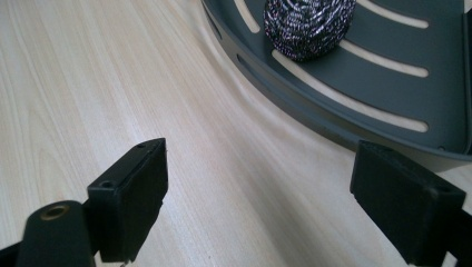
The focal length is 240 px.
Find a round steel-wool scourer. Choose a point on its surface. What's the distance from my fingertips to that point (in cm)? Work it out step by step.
Where the fingertips would meet: at (254, 147), depth ≈ 11.2 cm
Round steel-wool scourer: at (307, 25), depth ≈ 14.8 cm
Ahead = object depth - fingertip depth = 14.8 - 11.2 = 3.6 cm
Right of the fingertips ≈ 3.5 cm
Down from the fingertips ≈ -7.3 cm
Total distance = sqrt(ahead^2 + right^2 + down^2) = sqrt(3.6^2 + 3.5^2 + (-7.3)^2) = 8.9 cm
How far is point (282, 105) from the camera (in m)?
0.168
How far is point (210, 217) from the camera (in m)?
0.161
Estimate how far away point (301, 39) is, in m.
0.155
